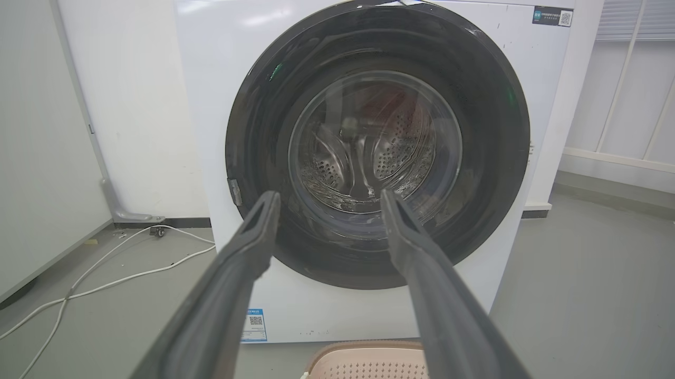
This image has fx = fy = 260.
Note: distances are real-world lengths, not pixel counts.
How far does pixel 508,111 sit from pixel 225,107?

17.1 inches

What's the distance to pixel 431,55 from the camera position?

14.4 inches

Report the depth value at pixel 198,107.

15.7 inches

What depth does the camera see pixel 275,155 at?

16.9 inches

